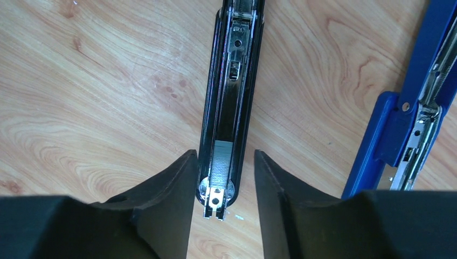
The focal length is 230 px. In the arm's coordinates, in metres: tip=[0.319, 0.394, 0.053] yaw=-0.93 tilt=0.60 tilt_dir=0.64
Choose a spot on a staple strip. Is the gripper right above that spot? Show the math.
Staple strip: pixel (221, 154)
Spot straight below the gripper: (217, 153)
Offset right in the picture: about 0.003 m
Offset up in the picture: about -0.001 m
Picture right, in the arm's axes = (cos(yaw), sin(yaw)) = (cos(-0.93), sin(-0.93)) = (0.598, -0.802)
Picture up, in the arm's axes = (-sin(yaw), cos(yaw)) = (0.802, 0.598)
Move = offset right * picture right + offset up * picture up = 0.003 * (0.598, -0.802) + (-0.001) * (0.802, 0.598) = (0.001, -0.003) m
New position = tip + move = (0.319, 0.394) + (0.001, -0.003) = (0.320, 0.391) m
Distance to move = sqrt(0.001^2 + (-0.003)^2) = 0.003 m
Lined up (within 0.02 m)? 0.003 < 0.02, so yes
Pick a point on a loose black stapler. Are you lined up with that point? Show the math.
Loose black stapler: pixel (231, 65)
Spot straight below the gripper: (217, 153)
Offset right in the picture: about 0.010 m
Offset up in the picture: about 0.056 m
Picture right, in the arm's axes = (cos(yaw), sin(yaw)) = (cos(-0.93), sin(-0.93)) = (0.598, -0.802)
Picture up, in the arm's axes = (-sin(yaw), cos(yaw)) = (0.802, 0.598)
Move = offset right * picture right + offset up * picture up = 0.010 * (0.598, -0.802) + 0.056 * (0.802, 0.598) = (0.051, 0.025) m
New position = tip + move = (0.319, 0.394) + (0.051, 0.025) = (0.370, 0.419) m
Distance to move = sqrt(0.051^2 + 0.025^2) = 0.057 m
Lined up (within 0.02 m)? 0.057 >= 0.02, so no
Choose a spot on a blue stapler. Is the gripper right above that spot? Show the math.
Blue stapler: pixel (396, 124)
Spot straight below the gripper: (217, 153)
Offset right in the picture: about 0.124 m
Offset up in the picture: about 0.016 m
Picture right, in the arm's axes = (cos(yaw), sin(yaw)) = (cos(-0.93), sin(-0.93)) = (0.598, -0.802)
Picture up, in the arm's axes = (-sin(yaw), cos(yaw)) = (0.802, 0.598)
Move = offset right * picture right + offset up * picture up = 0.124 * (0.598, -0.802) + 0.016 * (0.802, 0.598) = (0.087, -0.090) m
New position = tip + move = (0.319, 0.394) + (0.087, -0.090) = (0.406, 0.304) m
Distance to move = sqrt(0.087^2 + (-0.090)^2) = 0.125 m
Lined up (within 0.02 m)? 0.125 >= 0.02, so no
